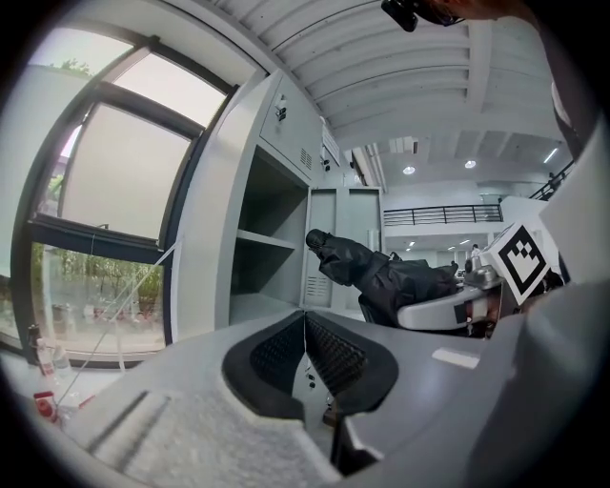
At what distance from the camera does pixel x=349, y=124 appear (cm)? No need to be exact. About 155 centimeters.
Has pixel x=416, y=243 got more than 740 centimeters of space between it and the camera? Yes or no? No.
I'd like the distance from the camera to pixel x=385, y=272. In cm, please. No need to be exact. 17 centimeters or so.
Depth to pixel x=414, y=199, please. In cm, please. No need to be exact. It's about 475 centimeters away.
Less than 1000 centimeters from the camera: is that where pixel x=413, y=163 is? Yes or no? Yes.
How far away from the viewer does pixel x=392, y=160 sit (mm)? Maybe 4313 millimeters.
